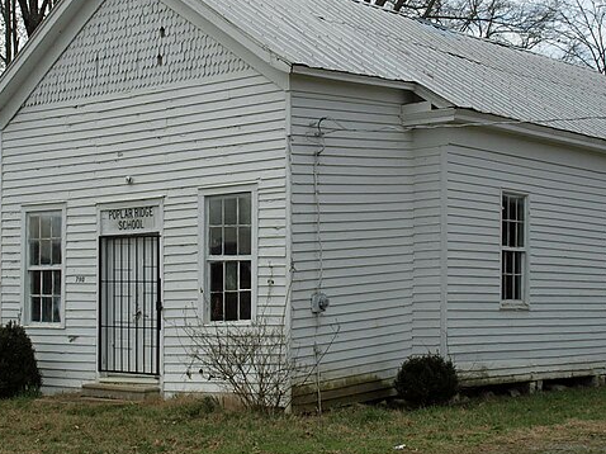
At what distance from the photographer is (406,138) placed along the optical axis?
17350mm

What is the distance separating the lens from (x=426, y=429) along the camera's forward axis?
14.4 m

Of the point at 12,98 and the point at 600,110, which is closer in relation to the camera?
the point at 12,98

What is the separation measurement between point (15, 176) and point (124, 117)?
260 cm

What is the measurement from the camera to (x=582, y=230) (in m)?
20.4

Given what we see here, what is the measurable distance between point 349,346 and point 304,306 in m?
1.04

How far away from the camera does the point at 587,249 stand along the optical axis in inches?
810

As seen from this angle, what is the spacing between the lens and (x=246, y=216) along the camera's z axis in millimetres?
16096

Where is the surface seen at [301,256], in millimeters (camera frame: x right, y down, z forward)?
(-24, 375, 15495)

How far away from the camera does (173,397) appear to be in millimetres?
16570

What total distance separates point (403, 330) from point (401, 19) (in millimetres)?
7449

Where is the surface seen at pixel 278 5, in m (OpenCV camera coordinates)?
(-0.37, -3.35, 18.56)

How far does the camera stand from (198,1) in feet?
53.5

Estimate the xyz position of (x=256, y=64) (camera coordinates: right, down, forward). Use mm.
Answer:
(-599, -2107, 15867)

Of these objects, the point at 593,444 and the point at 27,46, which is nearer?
the point at 593,444

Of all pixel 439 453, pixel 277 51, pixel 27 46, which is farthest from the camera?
pixel 27 46

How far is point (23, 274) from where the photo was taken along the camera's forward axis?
18.9m

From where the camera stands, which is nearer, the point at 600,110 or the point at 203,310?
the point at 203,310

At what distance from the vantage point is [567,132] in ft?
64.1

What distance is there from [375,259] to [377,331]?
0.98 metres

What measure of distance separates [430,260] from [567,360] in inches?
160

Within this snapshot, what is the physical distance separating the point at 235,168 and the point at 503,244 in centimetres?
482

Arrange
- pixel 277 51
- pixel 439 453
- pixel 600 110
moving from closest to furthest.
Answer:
pixel 439 453 < pixel 277 51 < pixel 600 110
